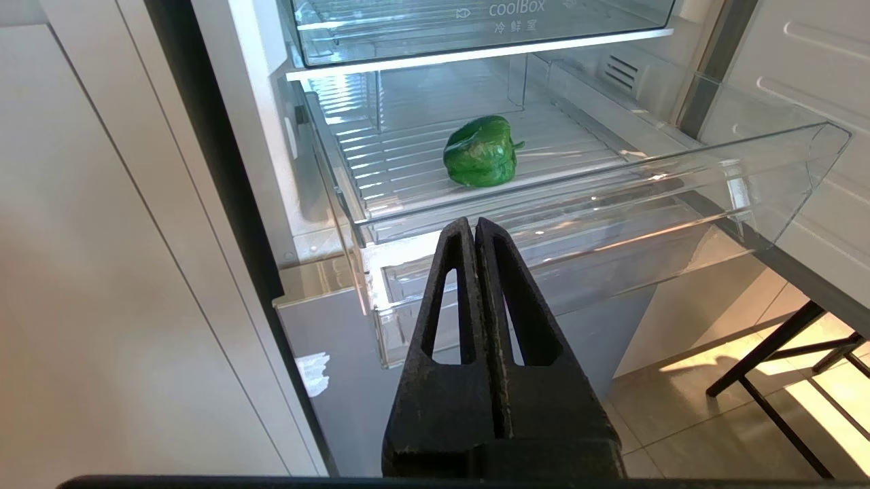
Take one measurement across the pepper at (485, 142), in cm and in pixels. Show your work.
Physical size ~ 8.5 cm
Edges: (472, 185), (494, 115)
Size in the image = sqrt((494 - 472)**2 + (185 - 115)**2) = 73 px
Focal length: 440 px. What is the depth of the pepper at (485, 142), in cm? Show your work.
Depth = focal length * physical size / size in the image = 440 * 8.5 / 73 = 51.2 cm
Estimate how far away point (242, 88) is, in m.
0.41
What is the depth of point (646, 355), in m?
1.17
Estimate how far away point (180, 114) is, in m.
0.42
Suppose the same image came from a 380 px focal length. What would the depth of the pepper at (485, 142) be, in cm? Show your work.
Depth = focal length * physical size / size in the image = 380 * 8.5 / 73 = 44.2 cm
